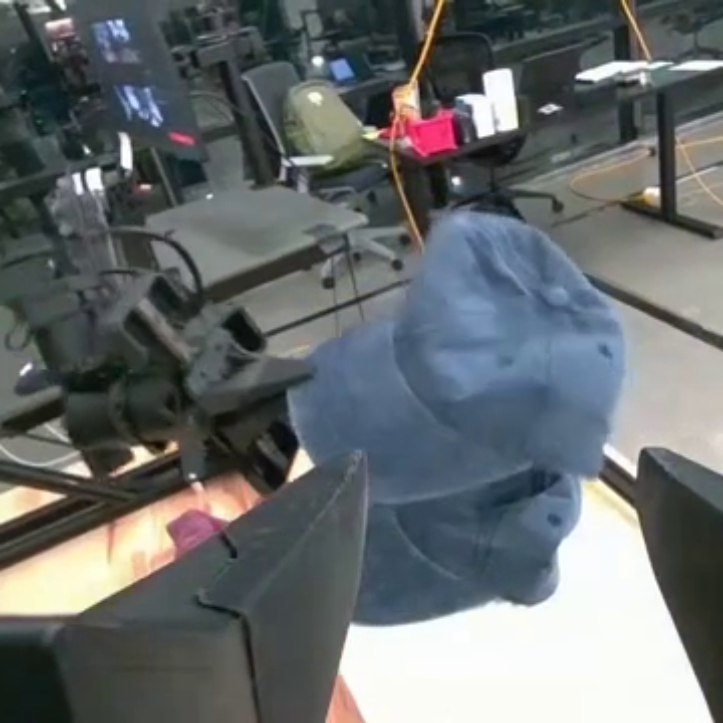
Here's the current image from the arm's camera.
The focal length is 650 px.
Input: For alignment with the brim at (360, 412), is a rightward move of the end effector required?
A: Yes
B: No
Output: B
Input: Am I, at my fingertips, closer than 50 cm to the cloth at (466, 388)?
A: No
B: Yes
Output: B
Input: If the hand keeps moving straight where it points, how far until the fingertips are level with the brim at (360, 412)?
A: 16 cm
B: 26 cm
Output: B
